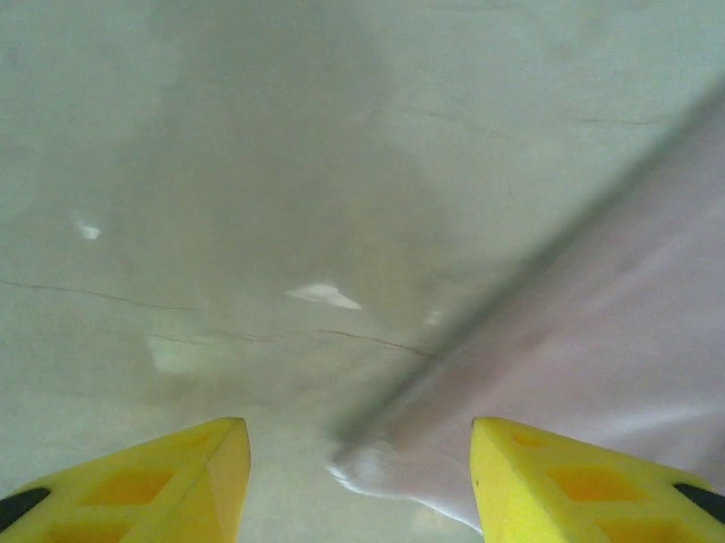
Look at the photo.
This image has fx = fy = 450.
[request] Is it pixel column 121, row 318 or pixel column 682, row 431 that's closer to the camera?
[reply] Pixel column 121, row 318
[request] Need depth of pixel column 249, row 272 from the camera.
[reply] 8.7 centimeters
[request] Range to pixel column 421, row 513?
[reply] 14.0 centimeters
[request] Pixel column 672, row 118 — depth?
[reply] 8.9 centimeters
